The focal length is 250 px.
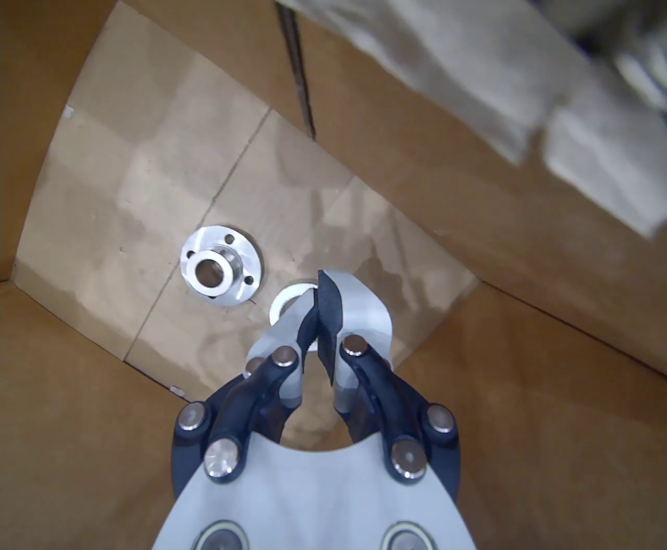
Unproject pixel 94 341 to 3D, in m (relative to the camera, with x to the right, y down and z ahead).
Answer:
(-0.189, 0.054, 0.198)

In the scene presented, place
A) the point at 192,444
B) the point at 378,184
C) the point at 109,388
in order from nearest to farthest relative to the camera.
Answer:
1. the point at 192,444
2. the point at 378,184
3. the point at 109,388

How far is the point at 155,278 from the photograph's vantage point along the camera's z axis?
0.181 metres

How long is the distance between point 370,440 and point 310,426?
0.181 m

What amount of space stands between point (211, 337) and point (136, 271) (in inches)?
2.88

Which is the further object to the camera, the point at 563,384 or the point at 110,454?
the point at 110,454

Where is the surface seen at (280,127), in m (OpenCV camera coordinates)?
(-0.029, -0.090, 0.151)

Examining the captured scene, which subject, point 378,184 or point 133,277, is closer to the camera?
point 378,184

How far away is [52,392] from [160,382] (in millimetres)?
70

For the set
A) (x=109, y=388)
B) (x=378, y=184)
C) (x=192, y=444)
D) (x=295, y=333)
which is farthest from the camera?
(x=109, y=388)

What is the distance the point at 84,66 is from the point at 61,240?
120 mm

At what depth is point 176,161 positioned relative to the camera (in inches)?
6.19

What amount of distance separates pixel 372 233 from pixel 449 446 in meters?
0.126

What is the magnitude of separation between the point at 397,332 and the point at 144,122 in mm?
221

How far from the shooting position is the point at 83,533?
114 mm

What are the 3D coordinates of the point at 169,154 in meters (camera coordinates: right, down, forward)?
(-0.101, -0.077, 0.156)

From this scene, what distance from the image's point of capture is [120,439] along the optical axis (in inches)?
6.35

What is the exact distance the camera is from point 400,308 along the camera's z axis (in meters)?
0.183

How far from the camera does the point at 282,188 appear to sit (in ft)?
0.528

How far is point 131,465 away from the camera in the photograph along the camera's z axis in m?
0.154

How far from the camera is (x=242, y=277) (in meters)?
0.173

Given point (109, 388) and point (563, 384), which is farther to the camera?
point (109, 388)

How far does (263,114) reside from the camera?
0.149 metres
